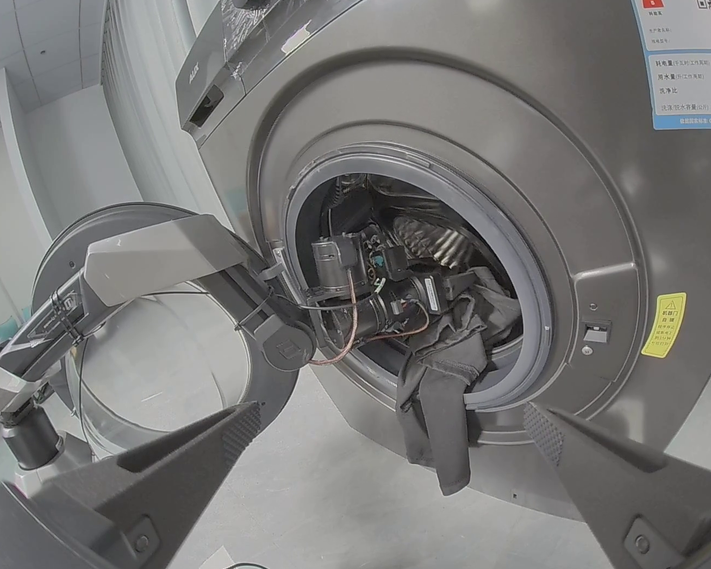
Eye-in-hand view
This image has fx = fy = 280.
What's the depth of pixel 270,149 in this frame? About 0.285 meters
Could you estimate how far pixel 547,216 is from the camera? About 0.148 meters
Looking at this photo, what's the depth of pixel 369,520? About 0.491 meters
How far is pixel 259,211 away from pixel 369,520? About 0.619 meters
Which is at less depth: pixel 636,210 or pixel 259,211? Pixel 636,210
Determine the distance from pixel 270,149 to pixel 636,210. About 0.322 meters
